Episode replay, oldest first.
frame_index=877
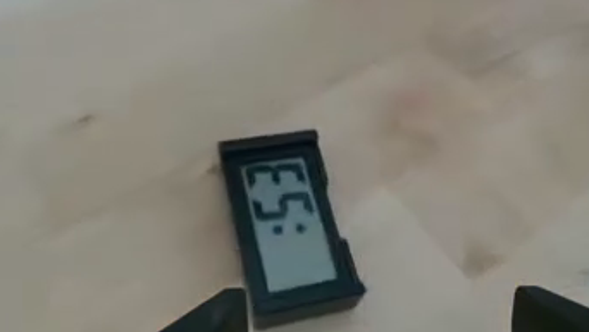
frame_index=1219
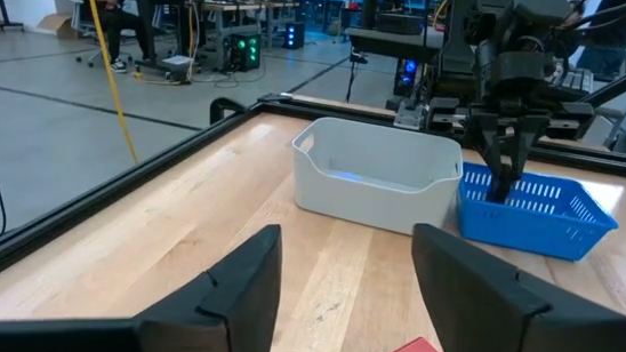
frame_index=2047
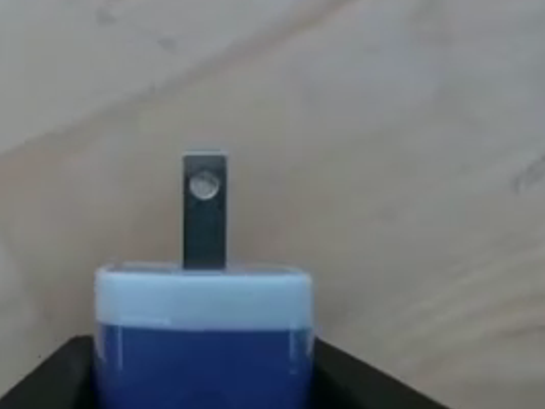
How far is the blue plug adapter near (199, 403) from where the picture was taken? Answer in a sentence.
That's 0.080 metres.
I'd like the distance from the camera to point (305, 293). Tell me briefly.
0.085 metres from the camera.
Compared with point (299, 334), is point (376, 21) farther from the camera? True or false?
true
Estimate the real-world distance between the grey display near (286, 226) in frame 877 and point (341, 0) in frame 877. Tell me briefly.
Estimated: 0.121 metres.
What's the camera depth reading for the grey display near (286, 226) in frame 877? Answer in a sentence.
Its depth is about 0.179 metres.
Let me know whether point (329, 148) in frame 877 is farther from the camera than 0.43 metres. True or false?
false
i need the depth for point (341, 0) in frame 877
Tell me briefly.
Roughly 0.253 metres from the viewpoint.
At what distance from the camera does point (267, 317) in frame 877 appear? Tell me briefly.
Around 0.165 metres.
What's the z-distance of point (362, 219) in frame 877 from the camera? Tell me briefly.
Close to 0.197 metres.
